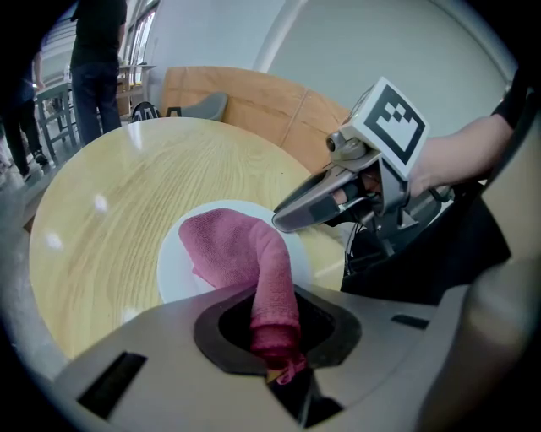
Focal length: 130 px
Comparing how far the plate @ (174, 272) and point (199, 153) are from the camera, the farther is point (199, 153).
The cloth @ (272, 312) has a depth from the camera of 60 mm.
From the viewpoint, point (237, 126) is farther than point (333, 265) by approximately 674 mm.
When point (332, 238) and point (325, 149) are compared by camera distance, the farther is point (325, 149).
The straight-line distance between the plate @ (174, 272) and point (281, 301) is 94 mm.
Along the camera's viewing axis, point (327, 187) is 120 mm out.
